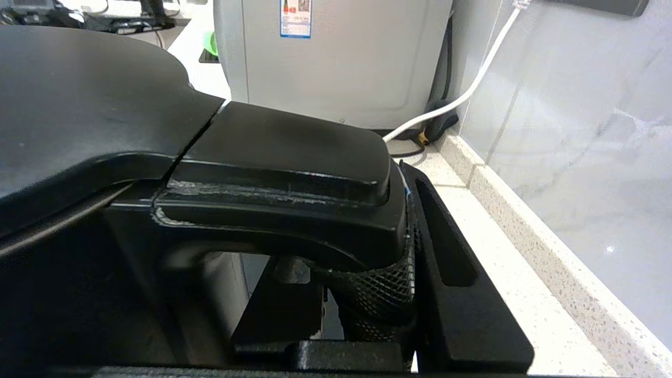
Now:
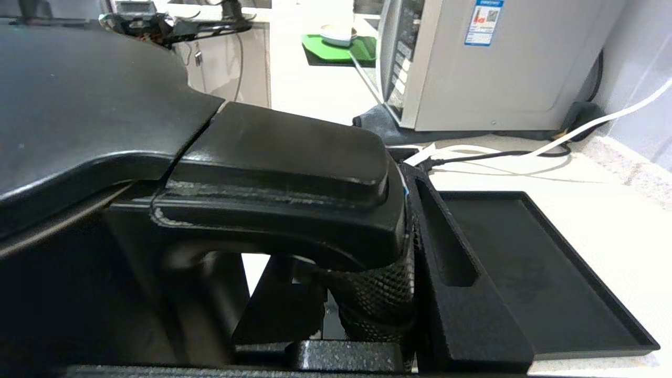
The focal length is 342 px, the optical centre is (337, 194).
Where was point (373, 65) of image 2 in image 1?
hidden
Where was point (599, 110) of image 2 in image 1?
hidden
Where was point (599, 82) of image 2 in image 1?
[448, 79]
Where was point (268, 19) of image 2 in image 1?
[191, 15]
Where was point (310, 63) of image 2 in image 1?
[200, 60]
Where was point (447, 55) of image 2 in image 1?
[264, 48]
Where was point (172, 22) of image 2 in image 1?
[81, 17]
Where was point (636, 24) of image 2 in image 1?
[476, 18]
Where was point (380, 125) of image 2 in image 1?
hidden
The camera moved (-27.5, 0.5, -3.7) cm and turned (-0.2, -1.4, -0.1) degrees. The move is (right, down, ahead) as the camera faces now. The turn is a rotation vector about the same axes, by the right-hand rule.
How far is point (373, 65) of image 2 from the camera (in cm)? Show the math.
Same point in image 1: hidden, so can't triangulate
Estimated depth ≈ 89.9 cm
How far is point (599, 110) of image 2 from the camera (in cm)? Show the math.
Same point in image 1: hidden, so can't triangulate
Estimated depth ≈ 63.2 cm
